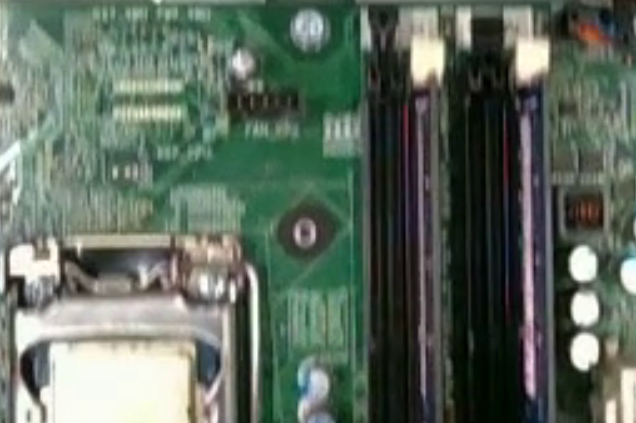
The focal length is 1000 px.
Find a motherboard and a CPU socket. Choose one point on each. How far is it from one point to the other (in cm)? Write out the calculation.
Motherboard: pixel (33, 326), depth ≈ 20.3 cm
CPU socket: pixel (128, 321), depth ≈ 20.5 cm
Difference in the image plane ≈ 1.9 cm
Depth difference = 20.5 − 20.3 = 0.2 cm
Straight-line distance = √(difference in the image plane² + depth difference²) = √(1.9² + 0.2²) = 1.9 cm
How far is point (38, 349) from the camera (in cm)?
20.4
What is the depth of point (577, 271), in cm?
20.2
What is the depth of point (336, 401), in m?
0.210
